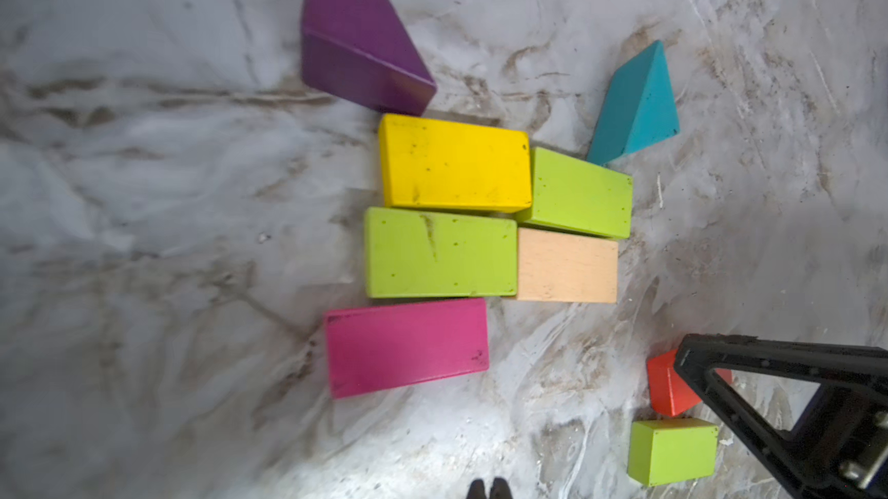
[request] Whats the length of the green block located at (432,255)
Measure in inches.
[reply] A ruler laid along the green block located at (432,255) would read about 2.3 in.
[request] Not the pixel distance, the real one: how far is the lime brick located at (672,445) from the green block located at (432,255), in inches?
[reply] The distance separating the lime brick located at (672,445) and the green block located at (432,255) is roughly 6.7 in.
